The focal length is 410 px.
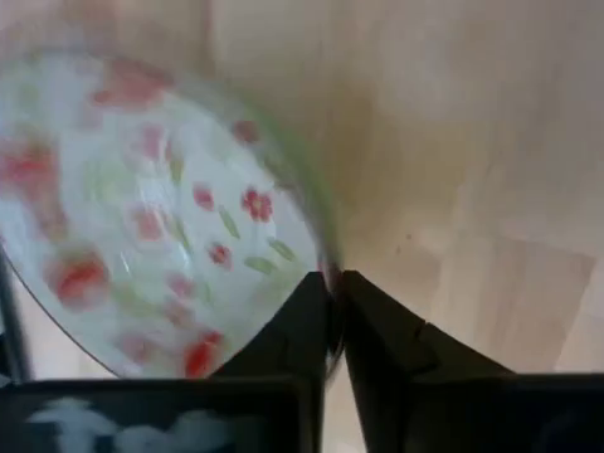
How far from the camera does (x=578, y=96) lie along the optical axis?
0.111 meters

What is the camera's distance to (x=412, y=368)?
0.061m

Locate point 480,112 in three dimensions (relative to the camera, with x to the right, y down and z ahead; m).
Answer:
(0.053, -0.034, 0.122)

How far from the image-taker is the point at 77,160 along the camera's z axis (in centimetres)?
14.8

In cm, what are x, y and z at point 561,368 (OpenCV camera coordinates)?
(9.1, 4.9, 14.1)

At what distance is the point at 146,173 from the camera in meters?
0.147

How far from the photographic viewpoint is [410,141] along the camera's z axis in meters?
0.132

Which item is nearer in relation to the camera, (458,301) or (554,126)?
(554,126)

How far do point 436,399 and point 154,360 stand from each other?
0.417 ft

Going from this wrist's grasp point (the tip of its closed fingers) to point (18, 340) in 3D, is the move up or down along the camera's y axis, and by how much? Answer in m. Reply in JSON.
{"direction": "down", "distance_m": 0.055}

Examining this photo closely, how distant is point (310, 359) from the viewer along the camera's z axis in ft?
0.205

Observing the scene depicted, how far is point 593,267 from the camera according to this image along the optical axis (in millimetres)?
126

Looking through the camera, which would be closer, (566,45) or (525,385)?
(525,385)

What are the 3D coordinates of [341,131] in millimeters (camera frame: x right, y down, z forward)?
(14, -32, 139)

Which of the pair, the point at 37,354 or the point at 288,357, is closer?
the point at 288,357

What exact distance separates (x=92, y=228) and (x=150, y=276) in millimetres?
29

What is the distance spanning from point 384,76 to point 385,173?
3.1cm

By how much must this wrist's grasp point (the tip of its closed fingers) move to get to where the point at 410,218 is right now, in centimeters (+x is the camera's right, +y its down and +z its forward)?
(2.7, -2.2, 3.3)

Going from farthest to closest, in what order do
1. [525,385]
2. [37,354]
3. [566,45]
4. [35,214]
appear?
1. [37,354]
2. [35,214]
3. [566,45]
4. [525,385]

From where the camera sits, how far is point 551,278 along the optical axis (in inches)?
5.20

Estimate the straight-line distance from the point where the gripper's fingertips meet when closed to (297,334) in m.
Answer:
0.041

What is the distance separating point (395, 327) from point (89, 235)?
5.16 inches

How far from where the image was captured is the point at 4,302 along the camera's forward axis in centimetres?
24.9

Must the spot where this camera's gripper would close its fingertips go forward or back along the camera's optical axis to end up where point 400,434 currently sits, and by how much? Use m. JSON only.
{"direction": "back", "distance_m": 0.045}

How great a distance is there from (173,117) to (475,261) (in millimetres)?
112

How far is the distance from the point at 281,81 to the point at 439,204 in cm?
6.9

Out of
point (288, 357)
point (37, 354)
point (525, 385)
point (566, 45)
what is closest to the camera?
point (525, 385)
